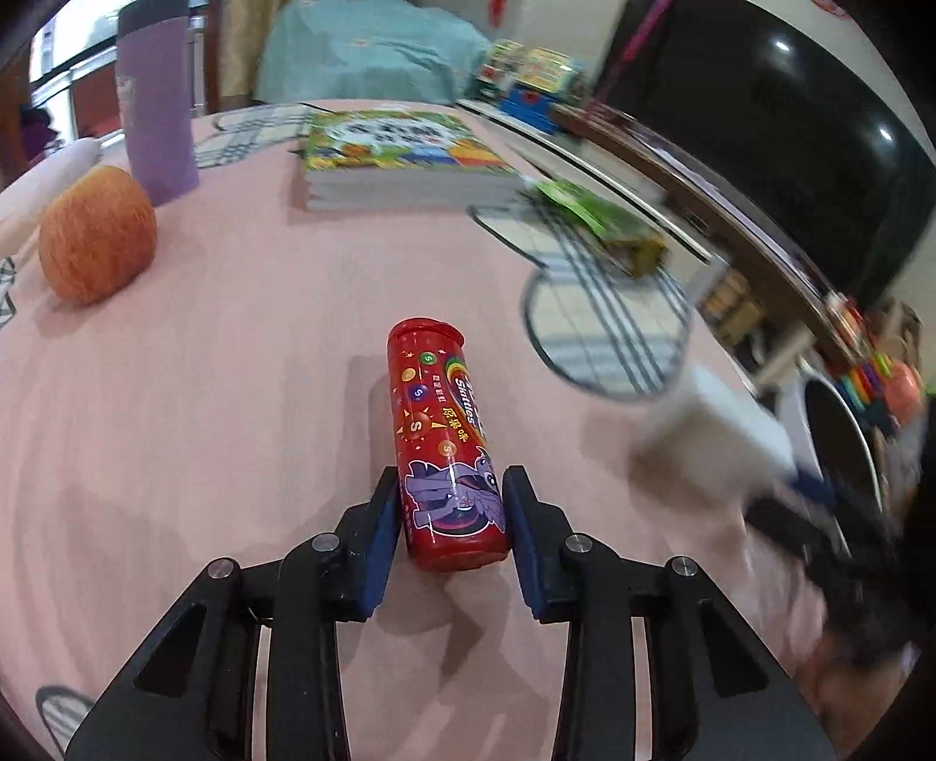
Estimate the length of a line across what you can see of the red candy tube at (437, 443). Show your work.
True size ≈ 2.8 cm
Opposite edges: (396, 452), (484, 435)
Size in pixels = √((484 − 396)² + (452 − 435)²) = 90 px
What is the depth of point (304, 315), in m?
0.163
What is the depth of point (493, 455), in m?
0.144
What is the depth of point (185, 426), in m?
0.120
